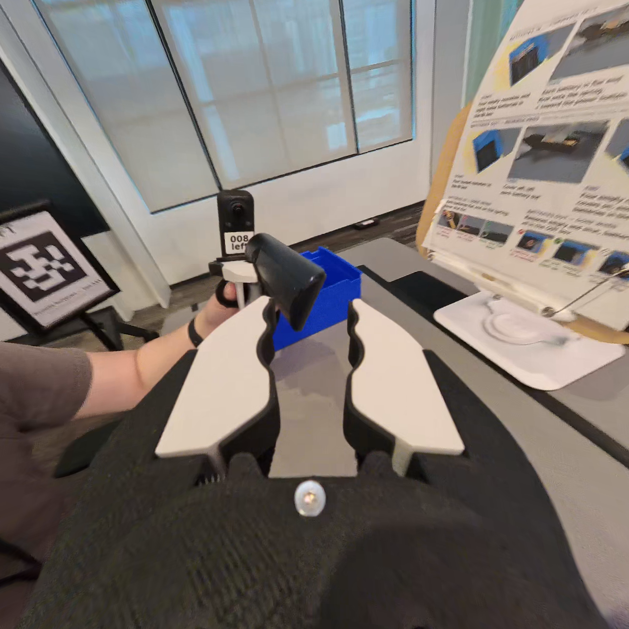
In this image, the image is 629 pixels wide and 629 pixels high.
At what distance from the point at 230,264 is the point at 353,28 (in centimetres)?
339.6

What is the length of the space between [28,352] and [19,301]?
56.8 cm

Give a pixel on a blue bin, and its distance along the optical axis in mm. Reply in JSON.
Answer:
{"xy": [335, 289], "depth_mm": 523}

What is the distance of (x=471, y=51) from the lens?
253.2cm

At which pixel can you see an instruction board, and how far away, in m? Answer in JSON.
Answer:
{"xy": [544, 153], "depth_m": 0.301}

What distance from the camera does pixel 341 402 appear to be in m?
0.419

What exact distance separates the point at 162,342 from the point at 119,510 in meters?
0.447

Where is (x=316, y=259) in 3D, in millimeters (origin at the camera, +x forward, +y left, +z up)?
(703, -7, 147)

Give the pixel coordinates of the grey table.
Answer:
[510, 425]

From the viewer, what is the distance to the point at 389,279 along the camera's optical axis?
0.689m

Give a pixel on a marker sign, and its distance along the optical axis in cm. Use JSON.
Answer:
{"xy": [44, 269], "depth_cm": 75.2}

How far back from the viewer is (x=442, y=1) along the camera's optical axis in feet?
7.906

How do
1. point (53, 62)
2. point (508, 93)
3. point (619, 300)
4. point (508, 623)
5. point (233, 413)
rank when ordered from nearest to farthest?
point (508, 623) < point (233, 413) < point (619, 300) < point (508, 93) < point (53, 62)

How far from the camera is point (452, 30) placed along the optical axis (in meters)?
2.435

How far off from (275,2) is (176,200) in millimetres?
1826

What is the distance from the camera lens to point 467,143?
389 millimetres

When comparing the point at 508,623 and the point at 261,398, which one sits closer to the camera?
the point at 508,623

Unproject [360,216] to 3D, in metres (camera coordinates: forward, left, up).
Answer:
(3.236, -0.568, 1.203)

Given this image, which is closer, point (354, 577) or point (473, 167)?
point (354, 577)

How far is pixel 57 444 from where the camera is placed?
144.2cm

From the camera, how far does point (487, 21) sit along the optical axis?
7.926 ft
